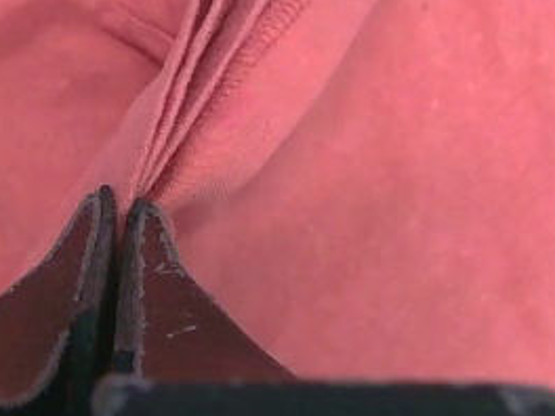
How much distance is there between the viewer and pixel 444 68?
0.26 meters

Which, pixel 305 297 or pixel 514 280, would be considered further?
pixel 514 280

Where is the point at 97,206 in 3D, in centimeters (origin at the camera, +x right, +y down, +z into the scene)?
(-3.0, 0.0, 13.4)

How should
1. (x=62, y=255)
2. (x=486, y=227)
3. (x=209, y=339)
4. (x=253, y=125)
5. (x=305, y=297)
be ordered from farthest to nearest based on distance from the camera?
(x=486, y=227)
(x=305, y=297)
(x=253, y=125)
(x=62, y=255)
(x=209, y=339)

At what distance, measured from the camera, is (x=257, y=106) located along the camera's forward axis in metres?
0.17

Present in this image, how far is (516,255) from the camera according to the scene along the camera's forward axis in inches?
10.40

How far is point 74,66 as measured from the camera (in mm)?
215

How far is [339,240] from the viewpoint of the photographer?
9.37 inches

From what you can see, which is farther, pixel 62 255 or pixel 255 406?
pixel 62 255

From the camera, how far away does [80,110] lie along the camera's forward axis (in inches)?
8.44

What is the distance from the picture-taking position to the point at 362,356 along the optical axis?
0.24m

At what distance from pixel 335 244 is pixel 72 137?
3.11 inches

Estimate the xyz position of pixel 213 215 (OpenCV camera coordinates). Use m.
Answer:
(-0.017, 0.002, 0.220)

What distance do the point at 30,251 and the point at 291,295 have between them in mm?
71

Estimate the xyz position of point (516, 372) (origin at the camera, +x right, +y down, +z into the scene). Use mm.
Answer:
(69, 48, 259)

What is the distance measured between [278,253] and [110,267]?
0.12 meters

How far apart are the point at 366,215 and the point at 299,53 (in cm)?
7.2

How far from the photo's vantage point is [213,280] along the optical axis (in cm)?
21.9

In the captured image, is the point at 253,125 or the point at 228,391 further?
the point at 253,125

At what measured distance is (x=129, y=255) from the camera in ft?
0.38

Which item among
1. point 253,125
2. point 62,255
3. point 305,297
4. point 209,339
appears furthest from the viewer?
point 305,297

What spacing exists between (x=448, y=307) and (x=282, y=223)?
2.27 inches

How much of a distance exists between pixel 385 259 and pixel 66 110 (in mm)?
100
